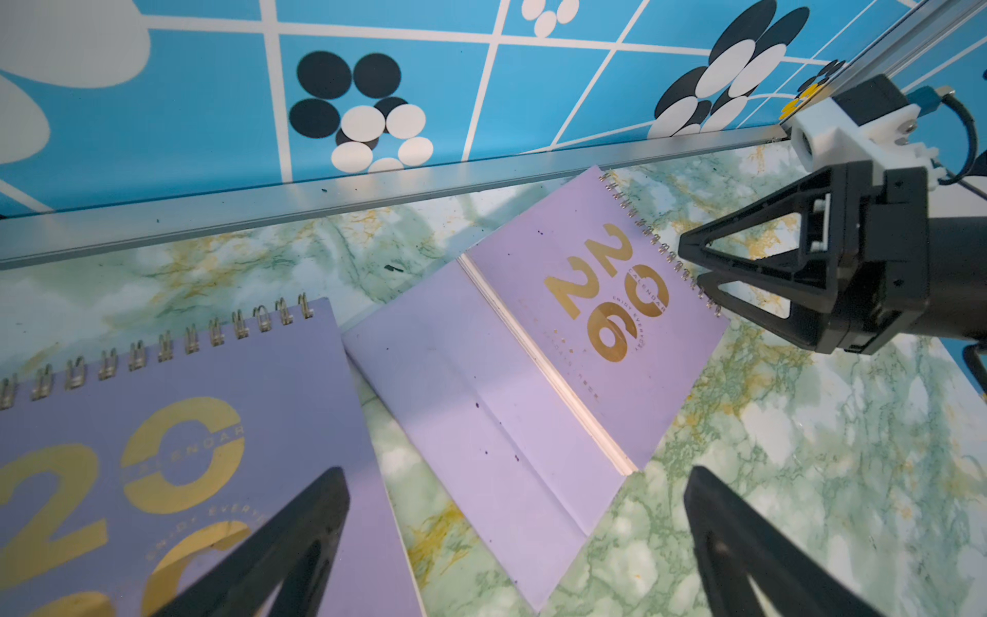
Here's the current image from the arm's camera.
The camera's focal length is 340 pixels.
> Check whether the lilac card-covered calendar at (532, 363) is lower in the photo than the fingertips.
No
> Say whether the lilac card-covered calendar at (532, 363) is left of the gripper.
No
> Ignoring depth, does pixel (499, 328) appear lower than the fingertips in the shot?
No
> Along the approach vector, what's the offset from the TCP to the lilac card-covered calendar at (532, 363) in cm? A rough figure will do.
Approximately 10 cm
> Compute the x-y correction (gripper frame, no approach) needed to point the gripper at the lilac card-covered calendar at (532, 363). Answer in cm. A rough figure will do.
Right: 1 cm, down: 4 cm
